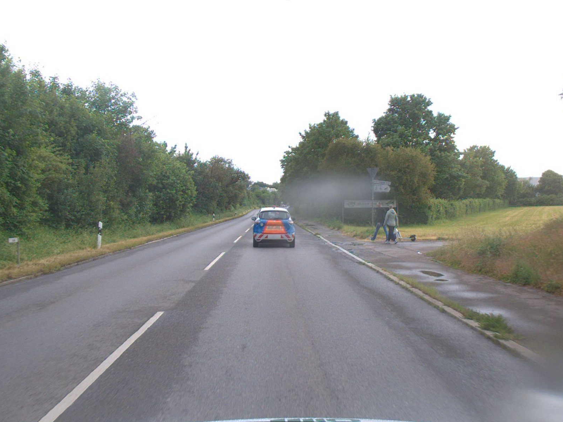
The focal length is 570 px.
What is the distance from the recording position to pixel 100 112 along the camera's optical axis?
40316 millimetres

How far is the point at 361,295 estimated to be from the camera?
33.2 feet

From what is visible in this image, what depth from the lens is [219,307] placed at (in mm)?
8737

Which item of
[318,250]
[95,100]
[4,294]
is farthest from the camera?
[95,100]

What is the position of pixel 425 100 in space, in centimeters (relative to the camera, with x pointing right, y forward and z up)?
(1767, 6948, 1297)

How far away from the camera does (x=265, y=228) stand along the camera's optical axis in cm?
2192

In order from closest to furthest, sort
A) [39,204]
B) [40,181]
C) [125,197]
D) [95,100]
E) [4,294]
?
[4,294], [39,204], [40,181], [125,197], [95,100]

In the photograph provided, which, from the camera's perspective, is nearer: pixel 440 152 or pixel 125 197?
pixel 125 197

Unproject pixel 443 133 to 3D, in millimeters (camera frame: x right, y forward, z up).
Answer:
(19445, 68174, 8932)

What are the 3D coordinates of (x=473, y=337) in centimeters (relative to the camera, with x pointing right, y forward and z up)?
(233, 686, -146)

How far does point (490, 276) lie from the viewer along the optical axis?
1208 cm

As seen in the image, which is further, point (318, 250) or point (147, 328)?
point (318, 250)

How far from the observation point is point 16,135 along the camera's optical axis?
2239 centimetres

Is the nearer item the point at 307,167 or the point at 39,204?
the point at 39,204

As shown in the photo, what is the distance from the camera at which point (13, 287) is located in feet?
39.9

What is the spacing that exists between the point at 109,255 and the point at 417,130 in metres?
58.5

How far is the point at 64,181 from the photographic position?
2936 cm

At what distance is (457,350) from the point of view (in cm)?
628

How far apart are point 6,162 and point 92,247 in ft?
15.4

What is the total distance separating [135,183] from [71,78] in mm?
8363

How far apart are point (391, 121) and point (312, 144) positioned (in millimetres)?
13759

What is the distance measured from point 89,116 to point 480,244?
1049 inches

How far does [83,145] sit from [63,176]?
20.5ft
